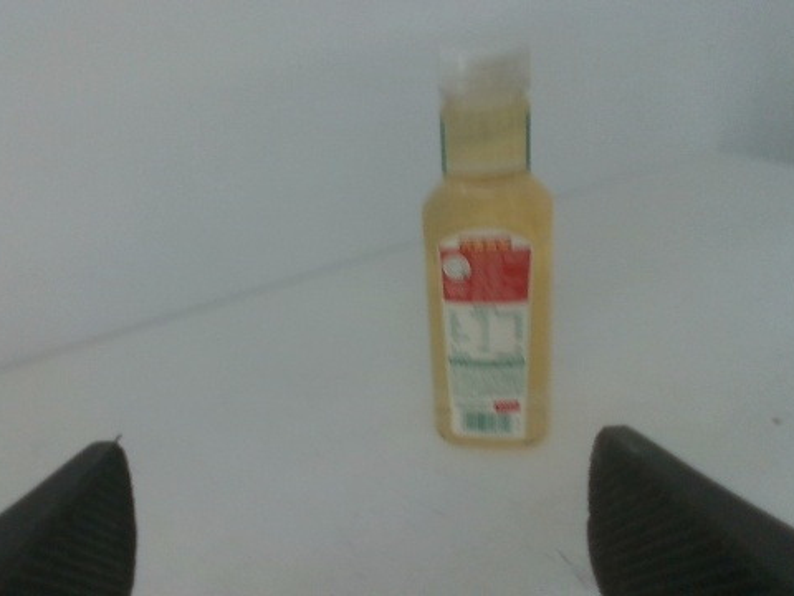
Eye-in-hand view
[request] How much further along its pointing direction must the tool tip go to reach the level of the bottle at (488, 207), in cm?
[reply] 23.1 cm
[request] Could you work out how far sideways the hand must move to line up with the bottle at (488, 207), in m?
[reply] 0.066 m right
